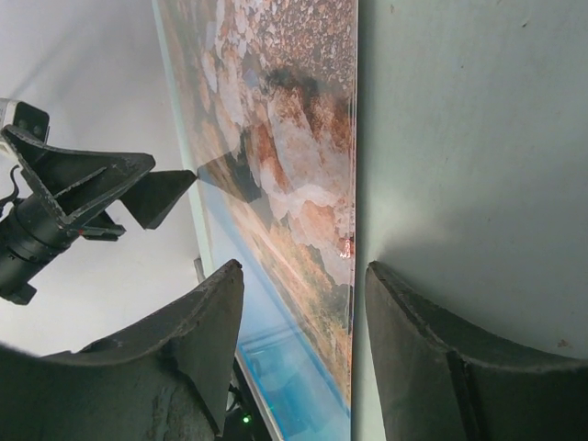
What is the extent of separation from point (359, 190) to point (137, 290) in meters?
0.670

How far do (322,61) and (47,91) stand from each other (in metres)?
0.476

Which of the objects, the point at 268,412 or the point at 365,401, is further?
the point at 268,412

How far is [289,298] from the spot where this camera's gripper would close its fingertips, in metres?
0.102

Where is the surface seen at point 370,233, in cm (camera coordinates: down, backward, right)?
(0.5, -14.2, 2.8)

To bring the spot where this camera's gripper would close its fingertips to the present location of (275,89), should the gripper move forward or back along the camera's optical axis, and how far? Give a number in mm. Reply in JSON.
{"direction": "forward", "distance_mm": 28}

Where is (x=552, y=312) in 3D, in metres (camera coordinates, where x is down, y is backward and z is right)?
(0.020, -0.083, 0.056)

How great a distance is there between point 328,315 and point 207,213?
0.928 ft

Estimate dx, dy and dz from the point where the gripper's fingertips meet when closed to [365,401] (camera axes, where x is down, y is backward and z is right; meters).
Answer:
(0.068, -0.035, 0.030)

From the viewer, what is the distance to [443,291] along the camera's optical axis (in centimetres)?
11.5

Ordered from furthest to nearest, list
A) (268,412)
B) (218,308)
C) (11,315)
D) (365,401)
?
(11,315) > (268,412) > (365,401) > (218,308)

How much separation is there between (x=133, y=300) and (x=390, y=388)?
707mm

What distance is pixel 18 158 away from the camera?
1.057ft

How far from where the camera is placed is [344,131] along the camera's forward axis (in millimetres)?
134

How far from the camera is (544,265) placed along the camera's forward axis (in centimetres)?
8.2

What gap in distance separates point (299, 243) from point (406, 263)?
0.082m

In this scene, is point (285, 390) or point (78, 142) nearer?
point (285, 390)

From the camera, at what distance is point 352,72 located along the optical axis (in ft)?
0.397

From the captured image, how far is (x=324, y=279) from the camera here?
0.186 metres

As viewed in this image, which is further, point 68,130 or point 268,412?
point 68,130

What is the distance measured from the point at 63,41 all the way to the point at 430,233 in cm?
51.0

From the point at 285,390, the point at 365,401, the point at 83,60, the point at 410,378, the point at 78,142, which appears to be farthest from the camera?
the point at 78,142

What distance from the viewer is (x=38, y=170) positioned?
0.323 m

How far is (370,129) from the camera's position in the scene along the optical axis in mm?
125

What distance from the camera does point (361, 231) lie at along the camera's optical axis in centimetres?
14.7

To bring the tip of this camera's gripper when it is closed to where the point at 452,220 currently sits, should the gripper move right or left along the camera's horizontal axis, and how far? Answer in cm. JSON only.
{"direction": "right", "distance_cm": 3.8}

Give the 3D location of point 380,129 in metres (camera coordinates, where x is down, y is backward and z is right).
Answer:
(-0.028, -0.120, 0.027)
